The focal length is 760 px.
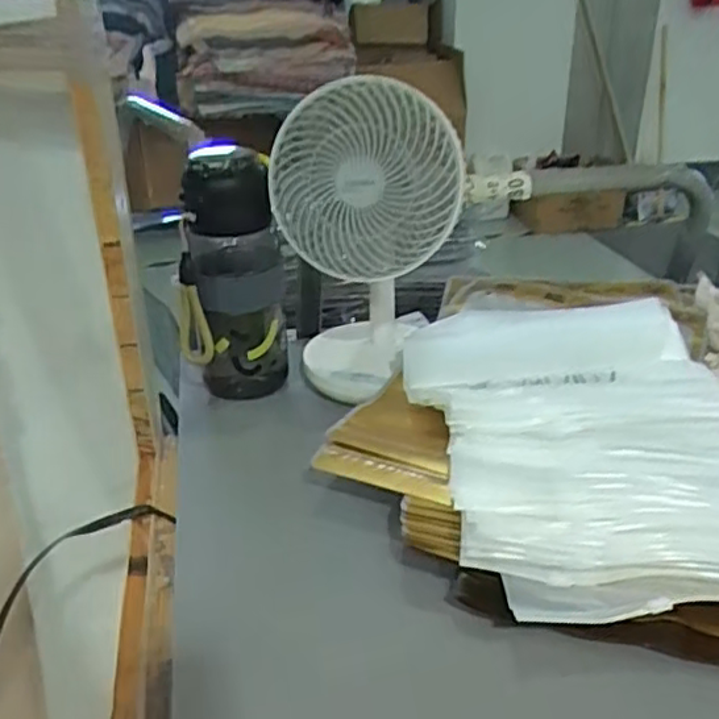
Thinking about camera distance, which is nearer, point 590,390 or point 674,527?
point 674,527

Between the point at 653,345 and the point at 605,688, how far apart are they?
328mm

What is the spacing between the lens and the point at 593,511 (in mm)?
473

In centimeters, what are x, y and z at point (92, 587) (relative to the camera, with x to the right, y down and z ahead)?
(-25.8, 22.1, 73.9)

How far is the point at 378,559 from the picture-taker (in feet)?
1.728

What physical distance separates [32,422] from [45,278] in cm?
14.2

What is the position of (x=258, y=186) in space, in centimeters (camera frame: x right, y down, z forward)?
(-8.5, -14.6, 64.4)

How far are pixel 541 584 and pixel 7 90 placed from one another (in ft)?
1.545

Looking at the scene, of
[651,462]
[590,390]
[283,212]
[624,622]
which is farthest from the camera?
[283,212]

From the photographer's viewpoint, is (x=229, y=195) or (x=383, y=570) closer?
(x=383, y=570)

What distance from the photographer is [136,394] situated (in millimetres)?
598

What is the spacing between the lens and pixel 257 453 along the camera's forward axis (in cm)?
64.0

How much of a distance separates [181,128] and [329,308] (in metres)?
0.323

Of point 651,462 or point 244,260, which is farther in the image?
point 244,260

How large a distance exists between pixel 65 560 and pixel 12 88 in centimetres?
42.6

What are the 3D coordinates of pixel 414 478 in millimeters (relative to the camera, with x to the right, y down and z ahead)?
(39, 85, 547)

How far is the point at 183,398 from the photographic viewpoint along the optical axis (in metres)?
0.710

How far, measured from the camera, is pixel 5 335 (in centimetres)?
62.7

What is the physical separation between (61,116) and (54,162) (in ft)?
0.143

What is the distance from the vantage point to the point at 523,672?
44.3 centimetres

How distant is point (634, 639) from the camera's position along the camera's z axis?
43.9cm

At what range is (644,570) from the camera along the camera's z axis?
17.94 inches

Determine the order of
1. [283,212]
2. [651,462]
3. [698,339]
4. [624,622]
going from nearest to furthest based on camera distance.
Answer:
[624,622], [651,462], [283,212], [698,339]
